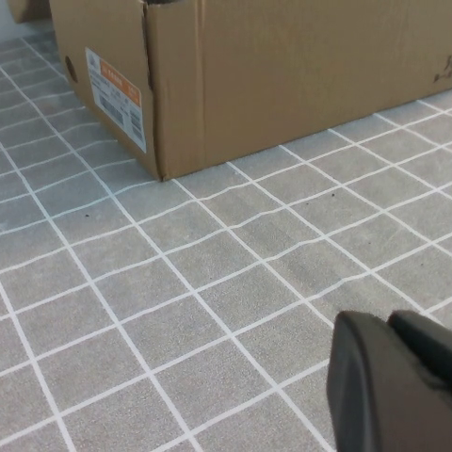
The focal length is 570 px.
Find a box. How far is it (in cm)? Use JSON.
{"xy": [199, 84], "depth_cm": 38.6}
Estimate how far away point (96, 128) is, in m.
0.500
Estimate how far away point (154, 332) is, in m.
0.307
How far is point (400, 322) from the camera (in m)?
0.104
